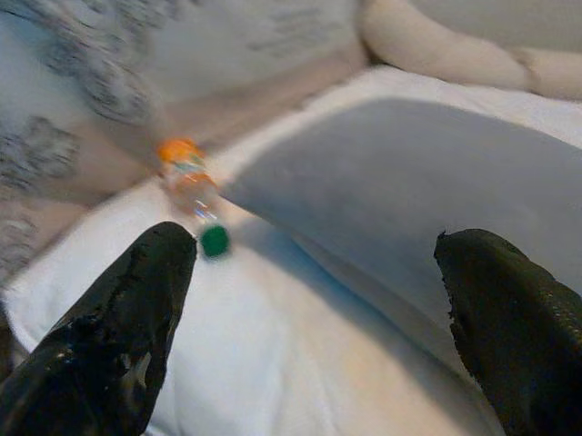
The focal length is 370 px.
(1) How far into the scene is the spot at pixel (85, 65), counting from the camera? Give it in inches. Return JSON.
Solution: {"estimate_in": 15.9}
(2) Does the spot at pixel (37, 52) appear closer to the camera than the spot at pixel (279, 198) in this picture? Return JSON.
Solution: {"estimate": false}
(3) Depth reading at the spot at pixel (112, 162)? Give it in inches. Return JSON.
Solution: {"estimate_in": 18.6}
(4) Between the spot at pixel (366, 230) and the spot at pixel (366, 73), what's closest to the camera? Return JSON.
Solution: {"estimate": "spot at pixel (366, 230)"}
